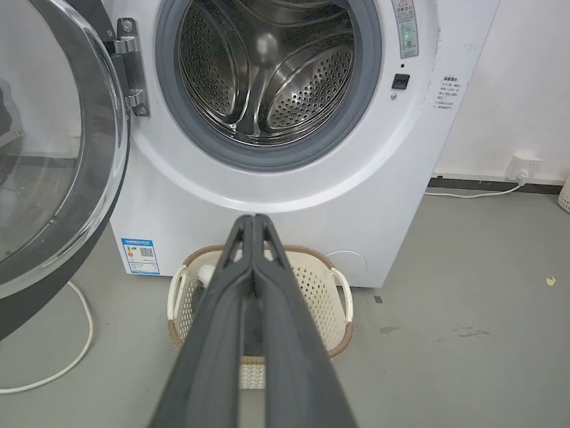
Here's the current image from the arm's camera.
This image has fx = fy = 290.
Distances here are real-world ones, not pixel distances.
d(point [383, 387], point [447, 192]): 858 mm
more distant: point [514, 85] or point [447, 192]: Point [447, 192]
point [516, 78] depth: 955 mm
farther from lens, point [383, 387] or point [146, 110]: Point [383, 387]
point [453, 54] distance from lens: 414 mm
